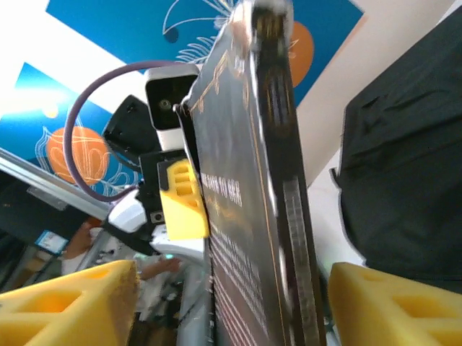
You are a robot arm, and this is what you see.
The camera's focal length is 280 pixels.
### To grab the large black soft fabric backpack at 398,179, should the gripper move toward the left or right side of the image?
Right

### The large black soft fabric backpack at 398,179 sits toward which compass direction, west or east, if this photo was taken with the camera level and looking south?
West

